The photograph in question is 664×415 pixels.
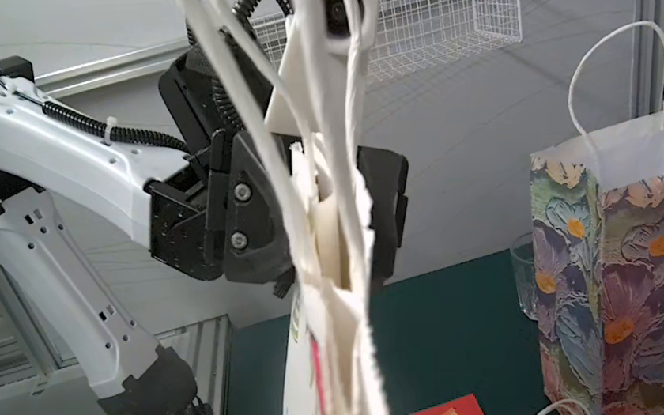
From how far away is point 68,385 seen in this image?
0.790 m

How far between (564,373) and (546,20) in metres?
0.505

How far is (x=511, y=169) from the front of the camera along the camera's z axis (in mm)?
859

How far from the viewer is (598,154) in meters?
0.491

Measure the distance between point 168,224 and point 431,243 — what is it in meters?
0.569

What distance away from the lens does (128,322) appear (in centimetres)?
52.7

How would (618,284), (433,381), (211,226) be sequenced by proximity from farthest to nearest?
(433,381) → (618,284) → (211,226)

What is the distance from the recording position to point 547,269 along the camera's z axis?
51.2 cm

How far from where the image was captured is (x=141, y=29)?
2.391 feet

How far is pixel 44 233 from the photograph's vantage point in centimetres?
48.5

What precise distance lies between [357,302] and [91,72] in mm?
736

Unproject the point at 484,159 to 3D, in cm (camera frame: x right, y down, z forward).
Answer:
(24.0, -6.5, 85.5)

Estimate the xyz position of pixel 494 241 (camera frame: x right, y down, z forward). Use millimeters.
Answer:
(273, 58, 894)

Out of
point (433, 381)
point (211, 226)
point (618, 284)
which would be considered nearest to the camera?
point (211, 226)

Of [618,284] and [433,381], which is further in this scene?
[433,381]

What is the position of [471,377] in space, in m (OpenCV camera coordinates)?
(0.173, 0.198, 0.638)

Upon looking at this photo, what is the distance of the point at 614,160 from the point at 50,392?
80.0cm

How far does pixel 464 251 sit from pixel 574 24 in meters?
0.351

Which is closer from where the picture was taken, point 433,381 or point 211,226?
point 211,226

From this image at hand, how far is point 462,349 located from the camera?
27.00 inches

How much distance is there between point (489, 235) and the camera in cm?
89.1

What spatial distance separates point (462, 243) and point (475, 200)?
69 millimetres
